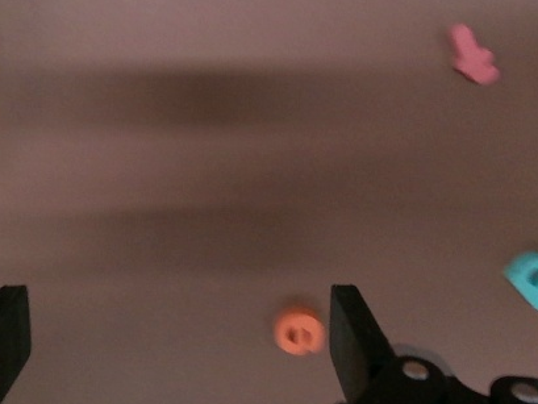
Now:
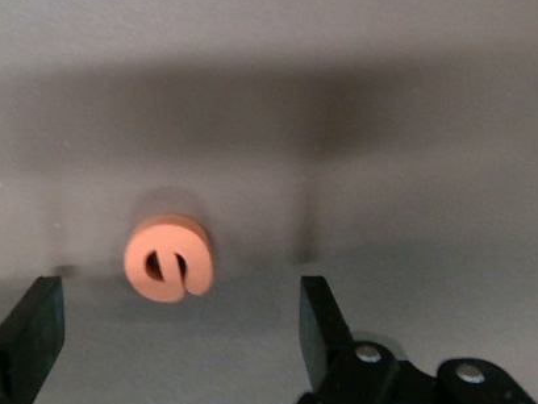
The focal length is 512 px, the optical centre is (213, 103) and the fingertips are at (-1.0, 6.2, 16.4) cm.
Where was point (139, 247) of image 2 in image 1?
[282, 325]
